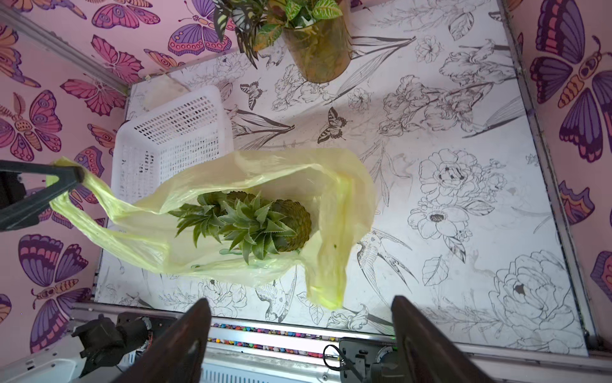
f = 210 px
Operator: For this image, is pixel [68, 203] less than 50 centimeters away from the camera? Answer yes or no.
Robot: Yes.
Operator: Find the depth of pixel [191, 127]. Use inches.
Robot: I'd estimate 24.6 inches.
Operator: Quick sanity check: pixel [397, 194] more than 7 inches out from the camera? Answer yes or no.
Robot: Yes.
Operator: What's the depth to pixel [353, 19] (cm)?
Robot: Maybe 55.6 centimeters.
